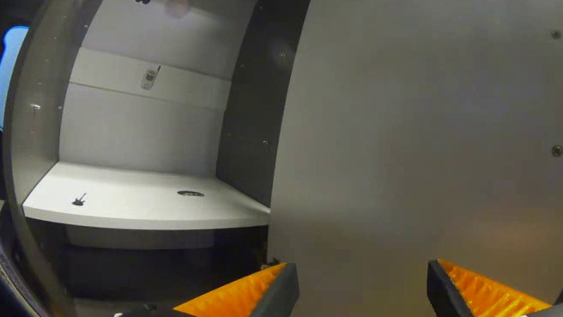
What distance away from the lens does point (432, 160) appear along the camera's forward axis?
210 millimetres

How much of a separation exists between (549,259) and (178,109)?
24.93 inches

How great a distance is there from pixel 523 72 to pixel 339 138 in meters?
0.209

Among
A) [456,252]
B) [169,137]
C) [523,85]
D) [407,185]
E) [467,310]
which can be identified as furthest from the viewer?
[169,137]

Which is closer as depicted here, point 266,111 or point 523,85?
point 523,85

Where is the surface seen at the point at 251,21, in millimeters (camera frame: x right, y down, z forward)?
(-92, -357, 572)

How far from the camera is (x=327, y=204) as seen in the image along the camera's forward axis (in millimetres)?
316

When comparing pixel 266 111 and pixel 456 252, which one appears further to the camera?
pixel 266 111

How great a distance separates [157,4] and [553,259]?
74.1cm

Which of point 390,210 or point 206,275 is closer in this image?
point 390,210

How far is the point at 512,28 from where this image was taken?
0.142 meters

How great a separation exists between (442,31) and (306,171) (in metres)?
0.245

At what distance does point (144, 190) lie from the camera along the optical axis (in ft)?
1.348

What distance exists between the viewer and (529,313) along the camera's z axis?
0.180 feet

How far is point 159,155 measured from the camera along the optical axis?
55.5 cm

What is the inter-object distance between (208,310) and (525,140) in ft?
0.763

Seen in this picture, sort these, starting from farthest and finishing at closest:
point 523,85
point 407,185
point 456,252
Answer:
point 407,185 → point 456,252 → point 523,85

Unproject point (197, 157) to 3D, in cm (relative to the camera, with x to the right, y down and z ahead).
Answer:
(-19.1, 0.1, 60.4)

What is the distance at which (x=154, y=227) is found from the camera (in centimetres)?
29.9

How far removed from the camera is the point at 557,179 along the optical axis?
0.119 meters

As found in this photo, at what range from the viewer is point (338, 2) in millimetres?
323

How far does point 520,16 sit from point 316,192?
0.310 meters

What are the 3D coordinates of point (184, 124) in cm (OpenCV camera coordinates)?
(-21.5, -7.6, 56.9)
